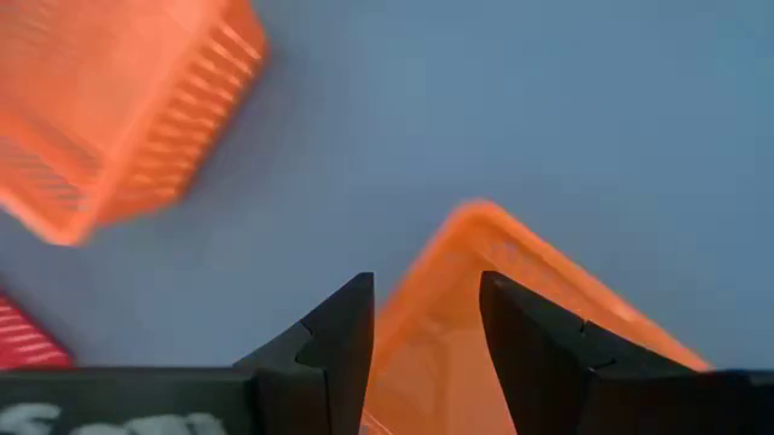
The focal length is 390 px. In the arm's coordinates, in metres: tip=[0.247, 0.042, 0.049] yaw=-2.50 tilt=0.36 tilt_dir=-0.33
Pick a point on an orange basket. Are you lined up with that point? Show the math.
Orange basket: at (127, 71)
Going straight down, the gripper lands at: (442, 253)
Offset right in the picture ≈ -0.156 m
Offset up in the picture ≈ 0.087 m
Picture right, in the arm's axes = (cos(yaw), sin(yaw)) = (cos(-2.50), sin(-2.50)) = (-0.801, -0.598)
Picture up, in the arm's axes = (-sin(yaw), cos(yaw)) = (0.598, -0.801)
Move = offset right × picture right + offset up × picture up = -0.156 × (-0.801, -0.598) + 0.087 × (0.598, -0.801) = (0.177, 0.024) m
New position = tip + move = (0.247, 0.042) + (0.177, 0.024) = (0.424, 0.066) m
Distance to move = √(0.177² + 0.024²) = 0.179 m
Lined up (within 0.02 m)? 0.179 ≥ 0.02, so no
